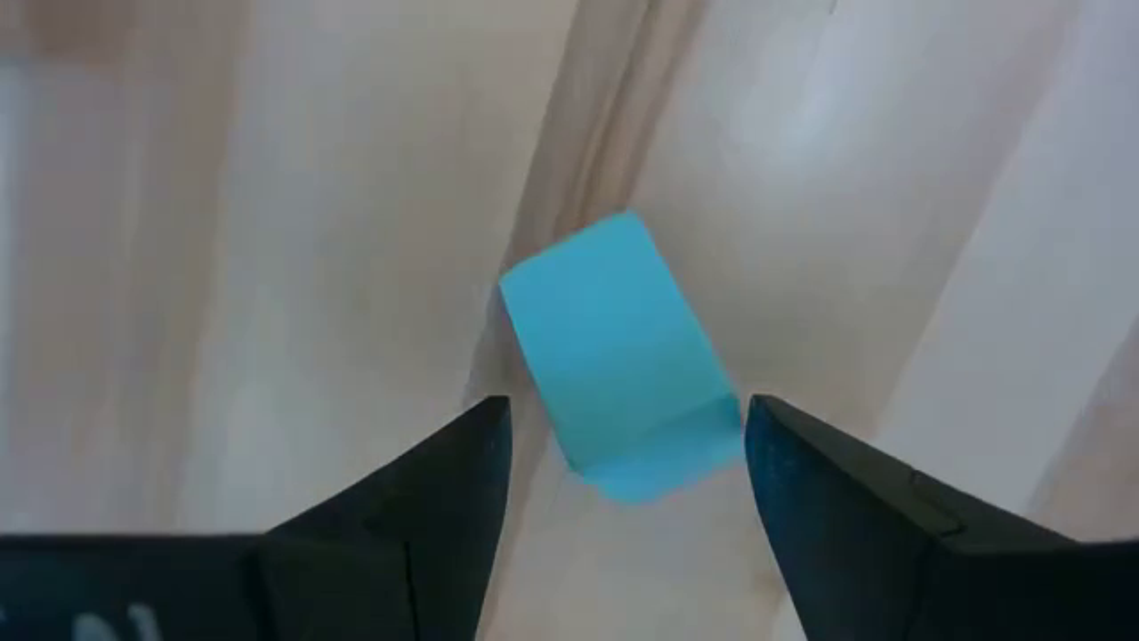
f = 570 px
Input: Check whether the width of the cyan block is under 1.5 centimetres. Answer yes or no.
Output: No
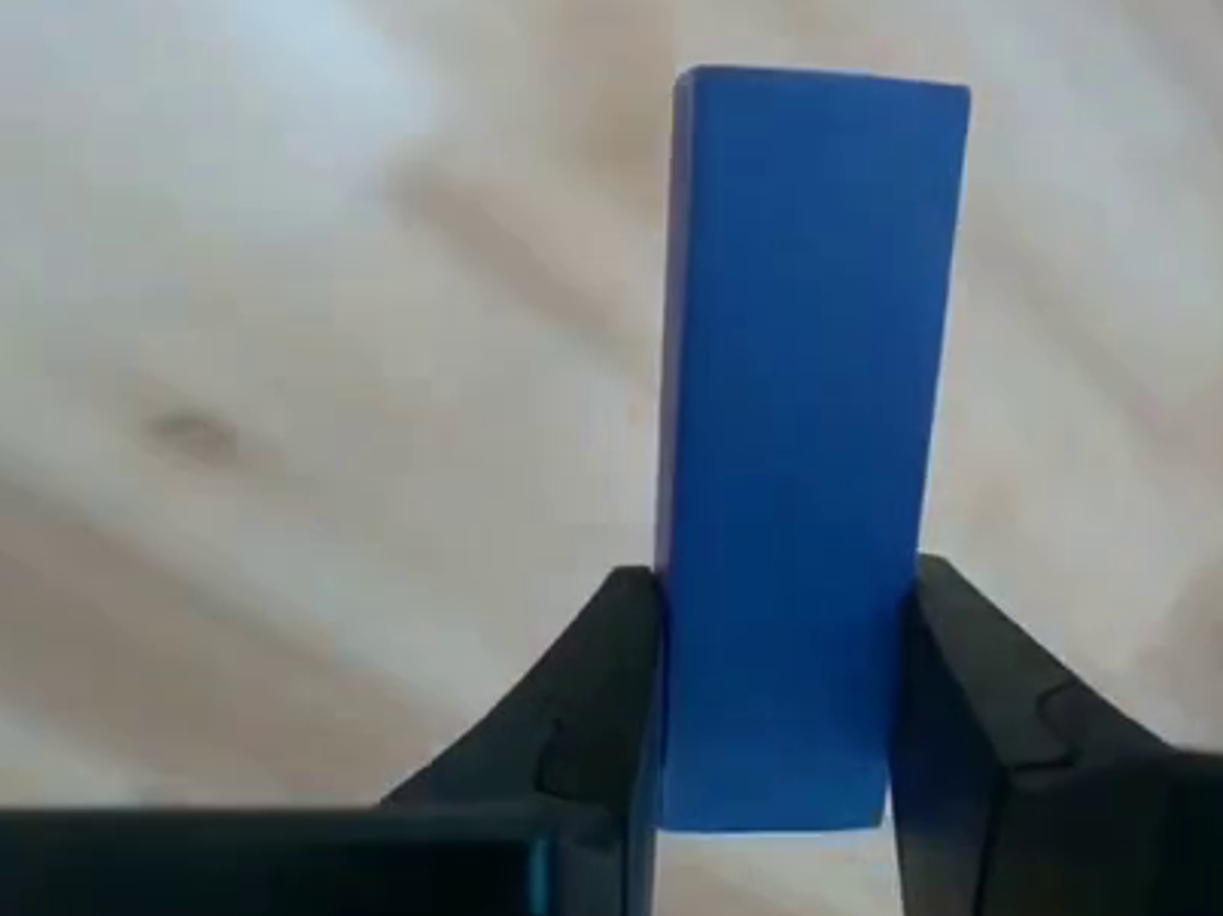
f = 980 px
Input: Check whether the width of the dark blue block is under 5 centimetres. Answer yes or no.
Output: Yes
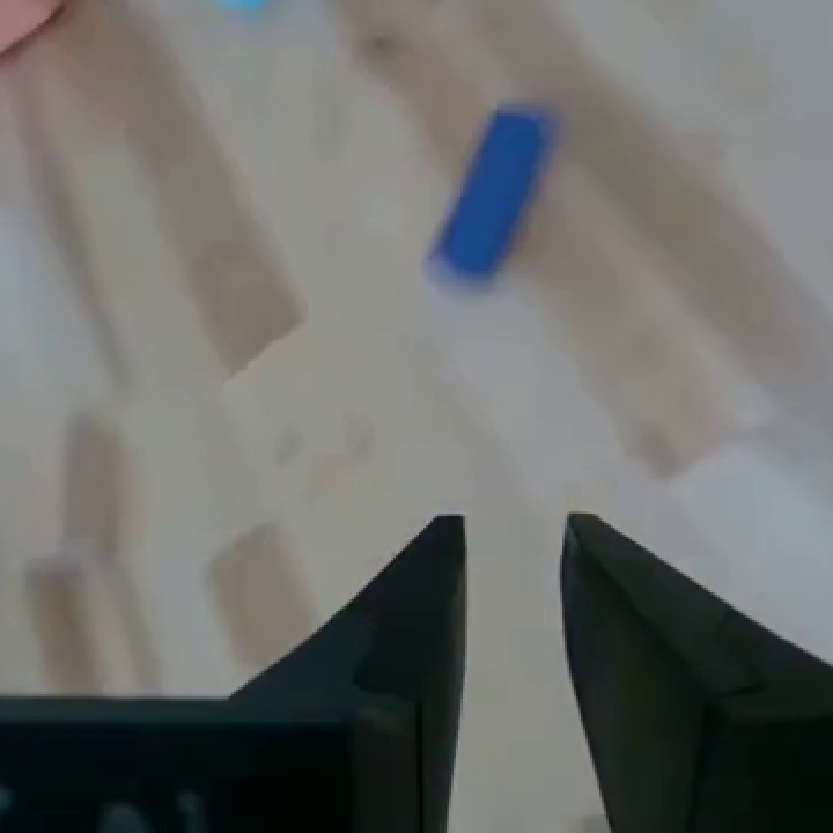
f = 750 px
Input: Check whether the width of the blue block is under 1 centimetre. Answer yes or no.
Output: No
